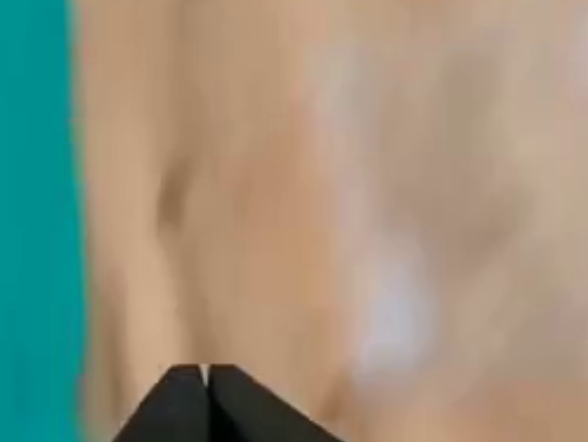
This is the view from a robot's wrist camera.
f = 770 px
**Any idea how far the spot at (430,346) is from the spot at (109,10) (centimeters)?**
~22.9cm

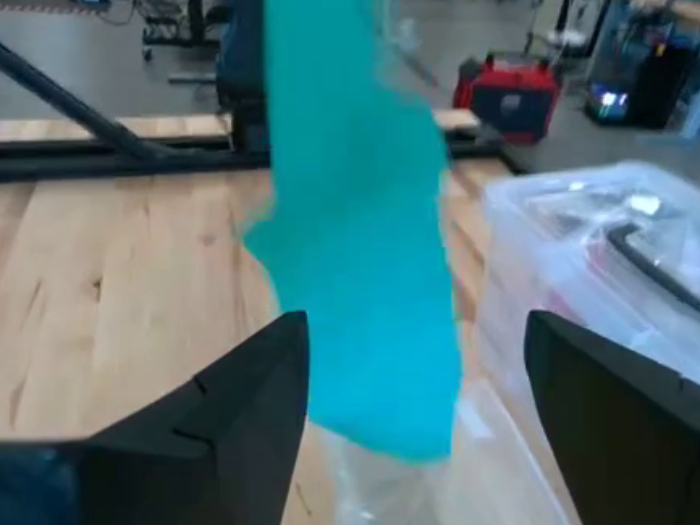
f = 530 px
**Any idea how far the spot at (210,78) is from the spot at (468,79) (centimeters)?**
~148.4cm

